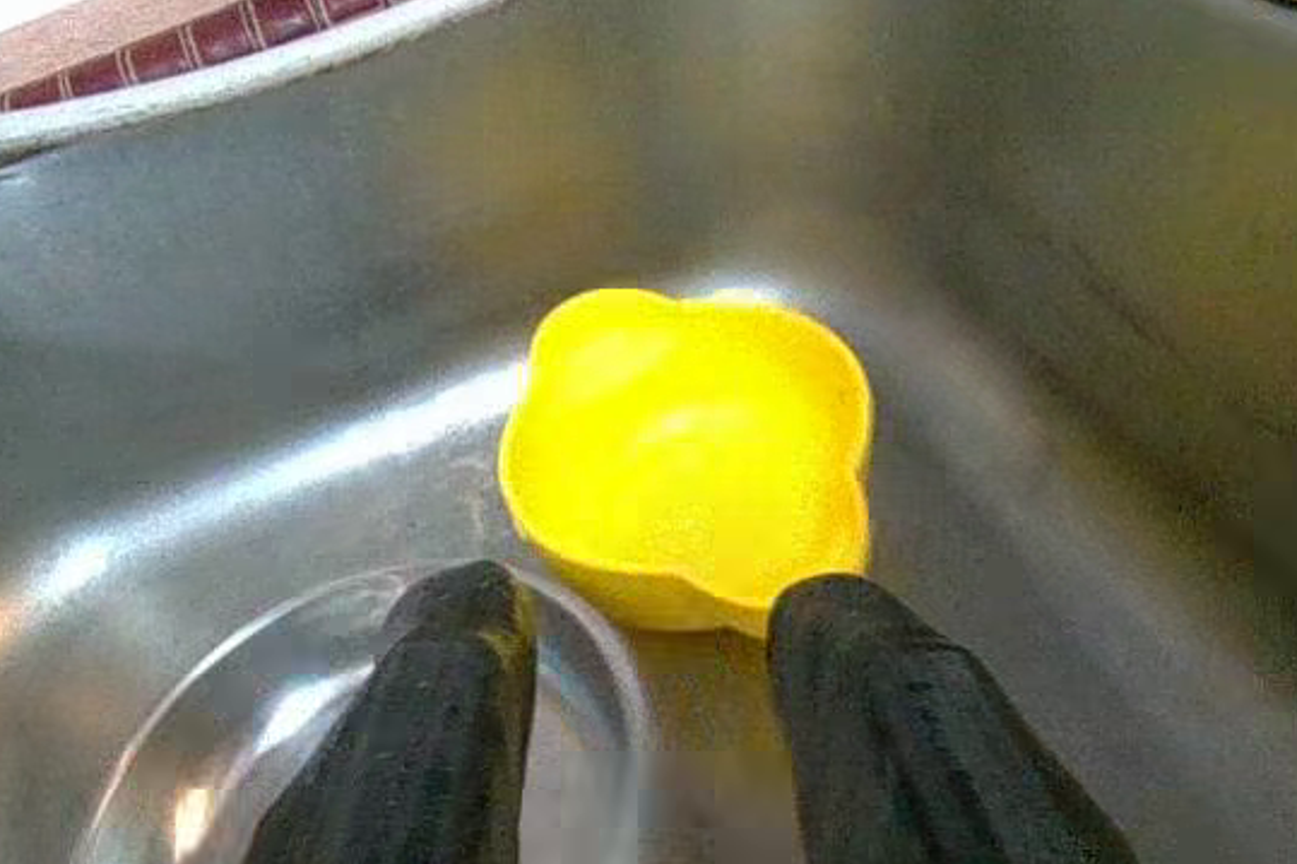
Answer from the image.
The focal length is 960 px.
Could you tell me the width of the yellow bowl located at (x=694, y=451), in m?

roughly 0.103 metres

